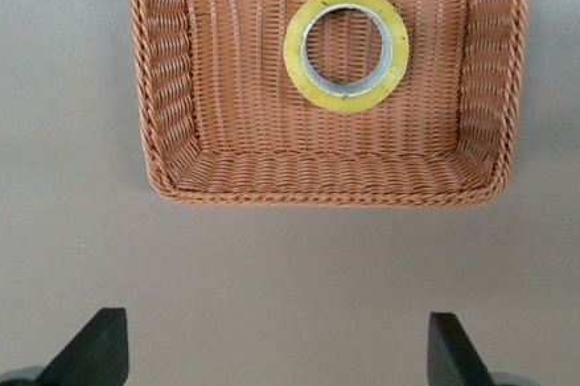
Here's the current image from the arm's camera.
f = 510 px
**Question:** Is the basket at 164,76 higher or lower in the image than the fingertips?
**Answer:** higher

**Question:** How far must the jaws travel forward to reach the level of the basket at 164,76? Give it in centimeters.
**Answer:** about 33.5 cm

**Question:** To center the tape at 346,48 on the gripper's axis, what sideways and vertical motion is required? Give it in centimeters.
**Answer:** right by 4.4 cm, then up by 12.9 cm

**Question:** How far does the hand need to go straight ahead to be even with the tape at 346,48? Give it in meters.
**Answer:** about 0.364 m

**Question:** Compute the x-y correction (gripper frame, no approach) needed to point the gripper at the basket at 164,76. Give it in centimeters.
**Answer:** left by 13.1 cm, then up by 10.0 cm

